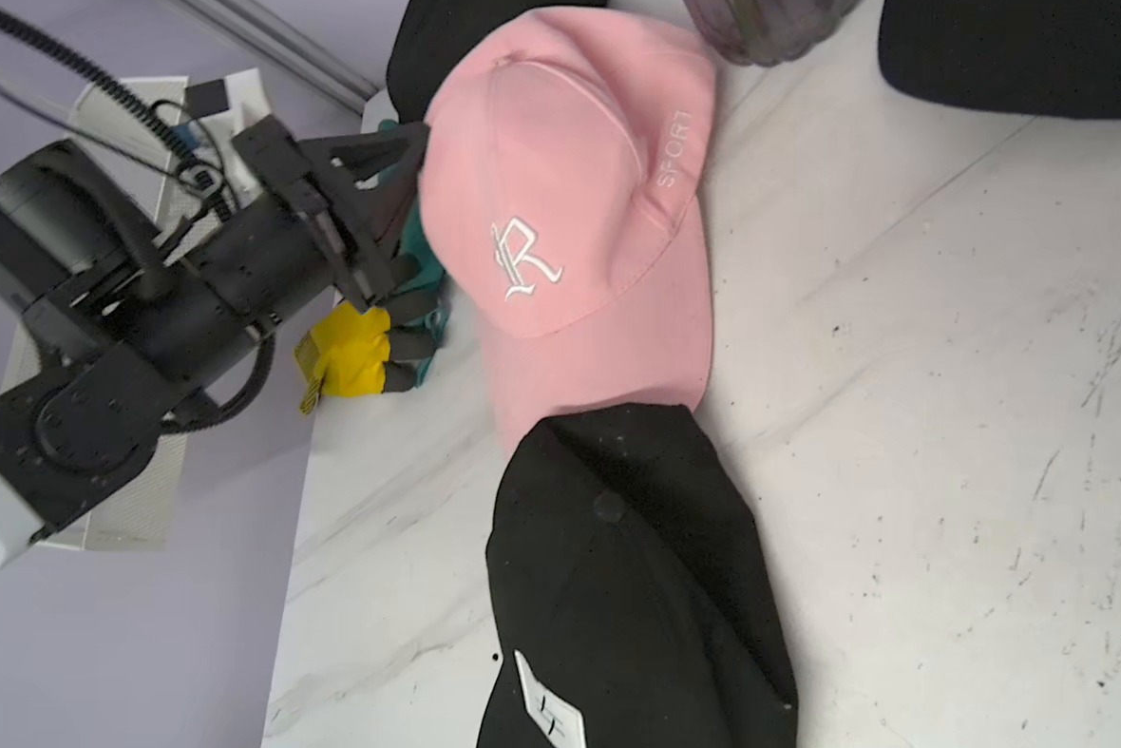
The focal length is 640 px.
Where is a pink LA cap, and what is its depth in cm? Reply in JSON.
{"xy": [569, 117], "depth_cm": 37.7}
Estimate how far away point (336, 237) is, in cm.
36.7
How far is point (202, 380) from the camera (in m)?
0.337
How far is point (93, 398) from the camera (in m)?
0.298
